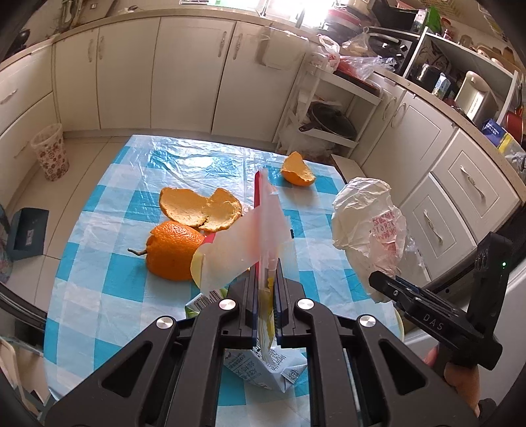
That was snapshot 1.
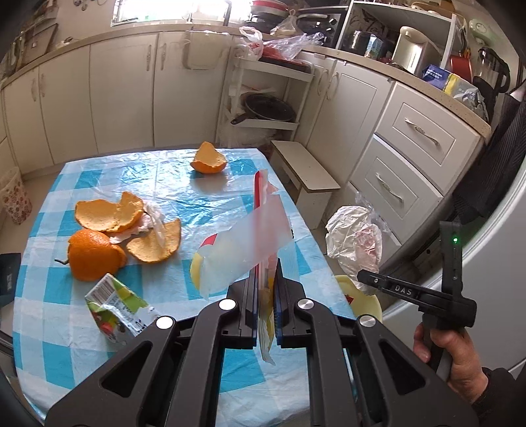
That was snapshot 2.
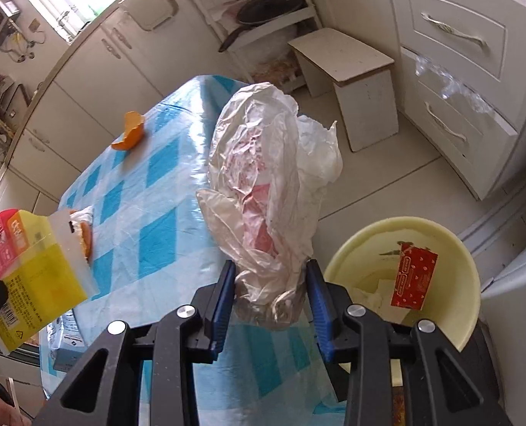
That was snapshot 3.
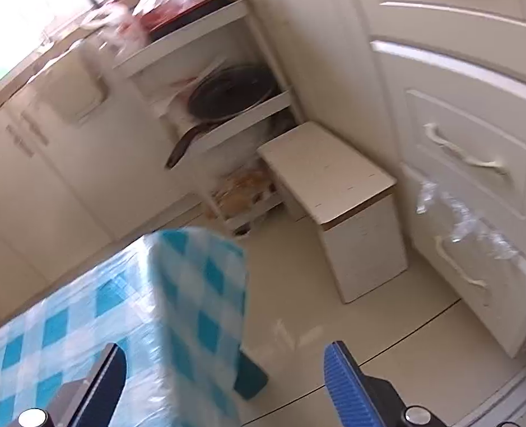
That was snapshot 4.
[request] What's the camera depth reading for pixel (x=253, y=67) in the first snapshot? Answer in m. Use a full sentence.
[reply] Relative to the camera, pixel (x=253, y=67) in the first snapshot sits at a depth of 0.802 m.
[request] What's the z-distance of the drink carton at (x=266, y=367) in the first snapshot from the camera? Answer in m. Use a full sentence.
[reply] The drink carton at (x=266, y=367) in the first snapshot sits 0.139 m from the camera.
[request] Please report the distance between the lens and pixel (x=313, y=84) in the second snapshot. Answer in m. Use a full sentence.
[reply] The range from the camera to pixel (x=313, y=84) in the second snapshot is 0.824 m.
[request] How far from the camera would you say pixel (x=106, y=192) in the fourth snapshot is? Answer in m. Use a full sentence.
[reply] Relative to the camera, pixel (x=106, y=192) in the fourth snapshot sits at a depth of 1.106 m.
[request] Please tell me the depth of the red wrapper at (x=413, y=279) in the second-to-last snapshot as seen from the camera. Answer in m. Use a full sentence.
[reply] The camera is separated from the red wrapper at (x=413, y=279) in the second-to-last snapshot by 0.338 m.
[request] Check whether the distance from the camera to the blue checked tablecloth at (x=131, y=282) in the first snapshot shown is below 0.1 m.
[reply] no
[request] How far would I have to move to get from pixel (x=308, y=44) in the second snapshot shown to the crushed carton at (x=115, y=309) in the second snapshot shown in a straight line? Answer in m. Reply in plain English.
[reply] Straight-line distance, pixel (x=308, y=44) in the second snapshot shown to the crushed carton at (x=115, y=309) in the second snapshot shown: 1.145 m.
